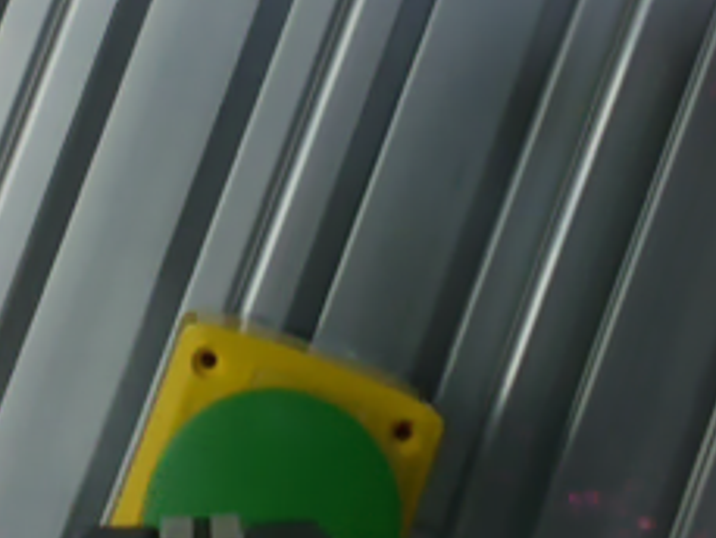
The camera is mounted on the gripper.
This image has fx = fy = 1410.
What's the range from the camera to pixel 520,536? approximately 42.4 cm
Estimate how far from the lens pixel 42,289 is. approximately 40.9 cm
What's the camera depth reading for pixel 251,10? approximately 41.2 cm
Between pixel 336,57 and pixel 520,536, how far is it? approximately 14.9 cm
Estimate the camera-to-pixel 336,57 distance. approximately 41.5 cm
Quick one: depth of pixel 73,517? approximately 41.2 cm
